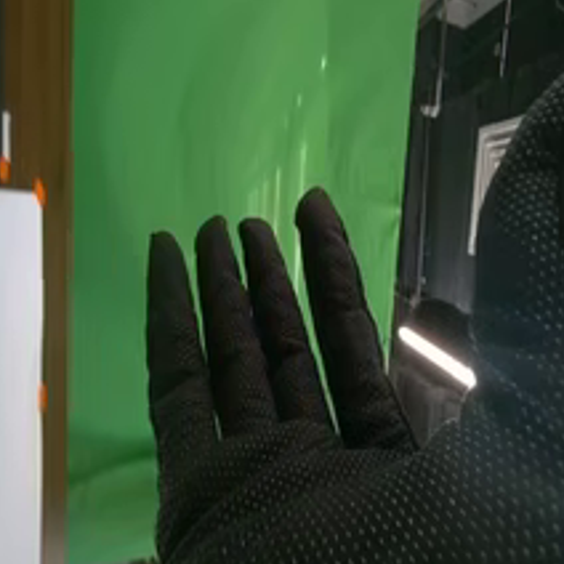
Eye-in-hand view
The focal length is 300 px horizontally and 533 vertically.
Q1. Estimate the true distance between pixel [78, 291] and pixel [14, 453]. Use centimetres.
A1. 87.9 cm

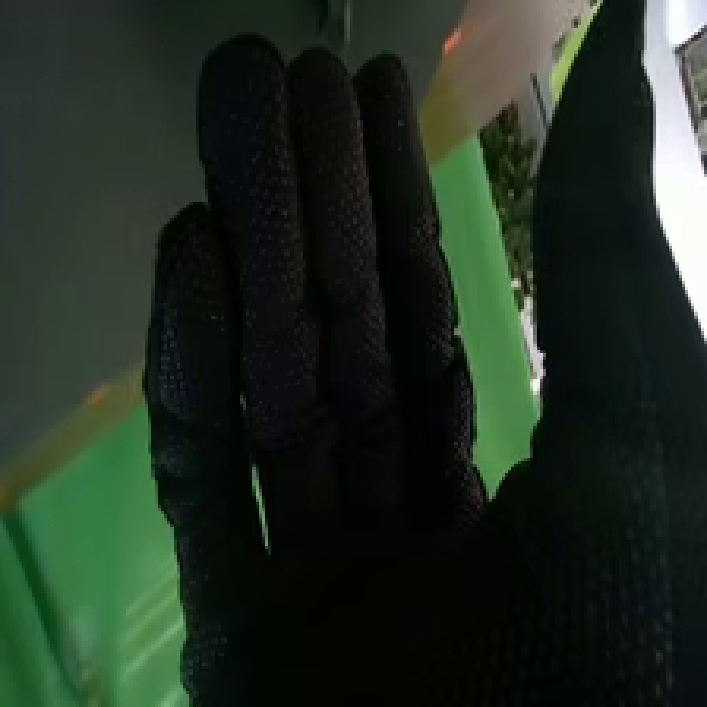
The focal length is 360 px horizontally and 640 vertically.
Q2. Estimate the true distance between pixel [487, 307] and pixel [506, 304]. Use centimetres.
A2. 8.7 cm

